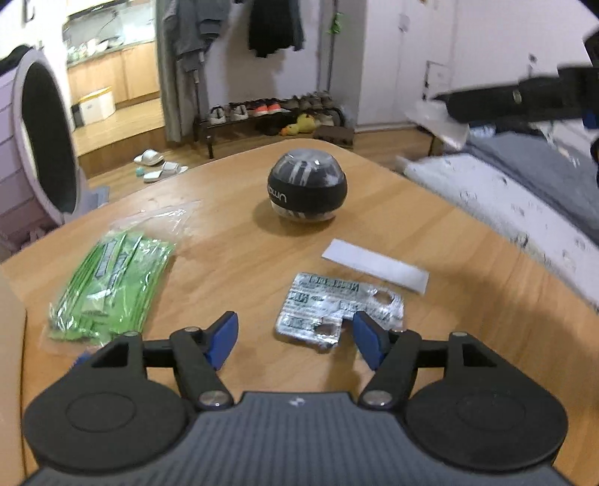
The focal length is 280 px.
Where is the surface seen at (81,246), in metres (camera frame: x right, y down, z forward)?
(-0.214, -0.005, 0.216)

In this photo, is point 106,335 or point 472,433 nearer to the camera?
point 472,433

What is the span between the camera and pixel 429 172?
0.529 metres

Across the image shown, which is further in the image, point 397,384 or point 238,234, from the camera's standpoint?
point 238,234

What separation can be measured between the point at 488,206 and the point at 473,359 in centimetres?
49.0

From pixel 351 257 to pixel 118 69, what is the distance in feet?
10.993

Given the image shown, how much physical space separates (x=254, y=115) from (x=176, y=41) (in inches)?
27.92

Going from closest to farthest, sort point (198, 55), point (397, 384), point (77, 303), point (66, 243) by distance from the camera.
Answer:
point (397, 384) → point (77, 303) → point (66, 243) → point (198, 55)

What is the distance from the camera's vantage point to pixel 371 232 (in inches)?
9.23

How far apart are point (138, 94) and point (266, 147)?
3082mm

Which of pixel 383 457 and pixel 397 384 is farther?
pixel 397 384

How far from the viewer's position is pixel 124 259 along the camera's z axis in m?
0.189

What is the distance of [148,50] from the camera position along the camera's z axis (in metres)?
2.102

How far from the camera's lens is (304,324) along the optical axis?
160 millimetres

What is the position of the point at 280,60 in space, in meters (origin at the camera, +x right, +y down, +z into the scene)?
(-0.111, -1.378, 1.663)

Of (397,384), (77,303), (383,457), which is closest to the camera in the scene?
(383,457)

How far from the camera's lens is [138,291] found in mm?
169

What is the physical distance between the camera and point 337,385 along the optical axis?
0.445 feet

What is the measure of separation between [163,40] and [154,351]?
1.785 metres

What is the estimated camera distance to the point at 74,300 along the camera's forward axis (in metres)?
0.156

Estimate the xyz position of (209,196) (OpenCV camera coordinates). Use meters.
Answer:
(-0.090, -0.056, 0.276)

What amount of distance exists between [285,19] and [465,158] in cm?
127.5

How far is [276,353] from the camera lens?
0.150 metres
